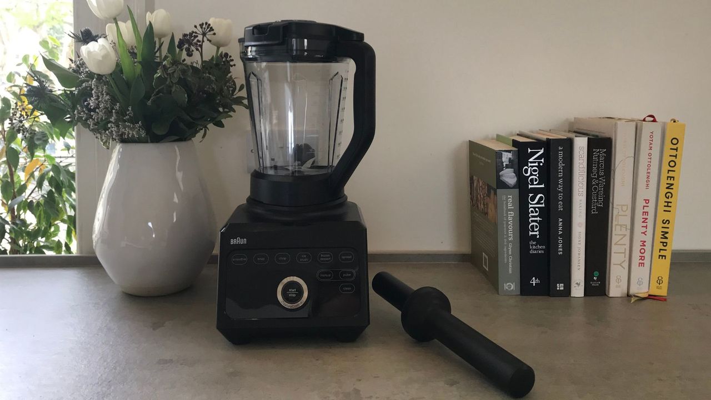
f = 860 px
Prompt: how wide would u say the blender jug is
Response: 19 cm

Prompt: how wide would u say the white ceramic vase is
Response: 18 cm

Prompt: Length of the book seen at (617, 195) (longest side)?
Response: 28 cm

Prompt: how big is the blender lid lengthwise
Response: 17 cm

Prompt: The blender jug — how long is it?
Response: 28 cm

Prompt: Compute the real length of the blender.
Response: 43 cm

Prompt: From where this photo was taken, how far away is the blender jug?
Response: 135 cm

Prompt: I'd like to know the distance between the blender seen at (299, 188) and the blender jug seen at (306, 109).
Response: 18 cm

